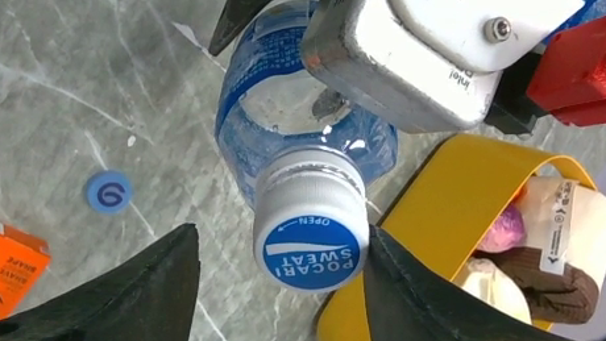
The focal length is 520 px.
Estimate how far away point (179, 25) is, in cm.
36.6
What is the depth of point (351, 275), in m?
0.132
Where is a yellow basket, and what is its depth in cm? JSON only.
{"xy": [440, 219], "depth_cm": 47.7}
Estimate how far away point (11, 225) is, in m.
0.354
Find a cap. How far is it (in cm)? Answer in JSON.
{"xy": [311, 223], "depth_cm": 12.4}
